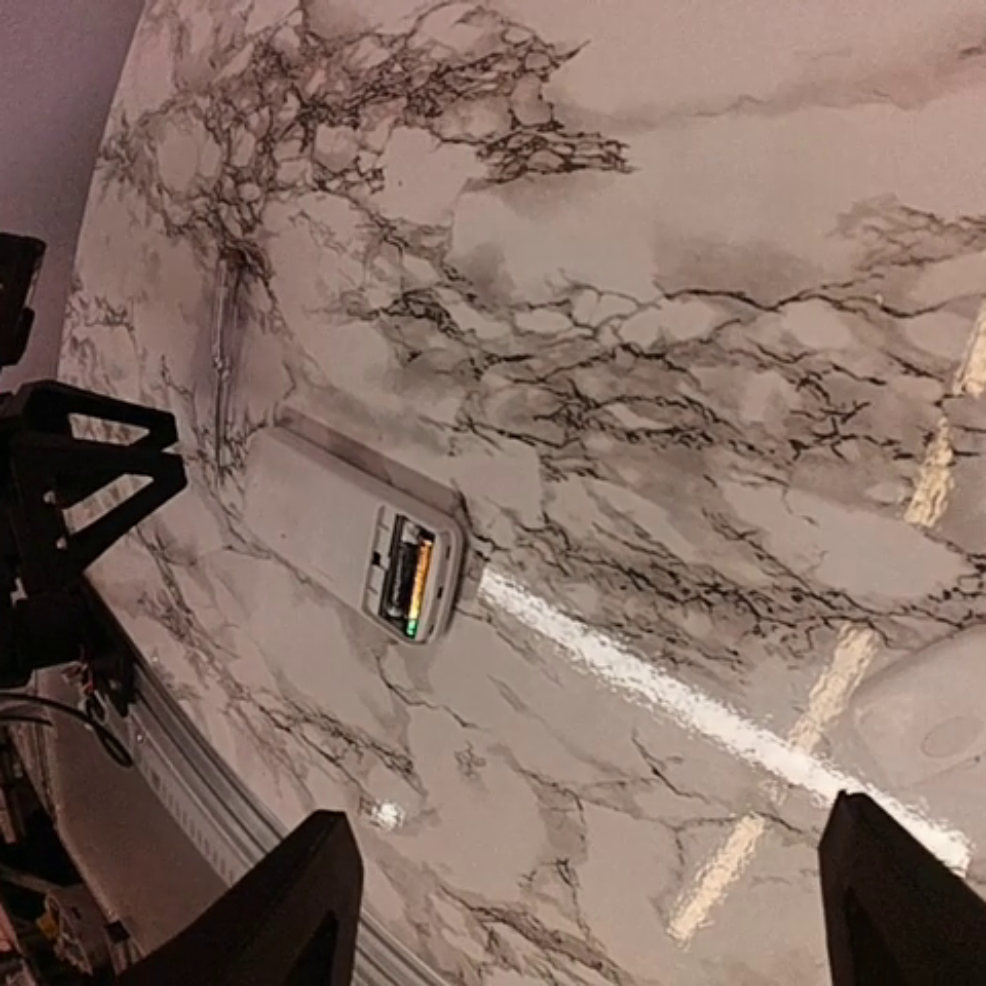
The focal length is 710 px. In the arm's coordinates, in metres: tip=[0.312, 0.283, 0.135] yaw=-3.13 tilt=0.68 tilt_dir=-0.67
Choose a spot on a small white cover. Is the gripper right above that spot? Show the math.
Small white cover: pixel (947, 709)
Spot straight below the gripper: (809, 639)
Gap right in the picture ≈ 0.045 m
Gap up in the picture ≈ -0.017 m
Picture right, in the arm's axes = (cos(yaw), sin(yaw)) = (cos(-3.13), sin(-3.13)) = (-1.000, -0.012)
Picture up, in the arm's axes = (-sin(yaw), cos(yaw)) = (0.012, -1.000)
Move = gap right · picture right + gap up · picture up = 0.045 · (-1.000, -0.012) + (-0.017) · (0.012, -1.000) = (-0.045, 0.016) m
Target = tip + move = (0.312, 0.283) + (-0.045, 0.016) = (0.267, 0.299) m
Distance to move = √((-0.045)² + 0.016²) = 0.048 m
Lined up (within 0.02 m)? 0.048 ≥ 0.02, so no
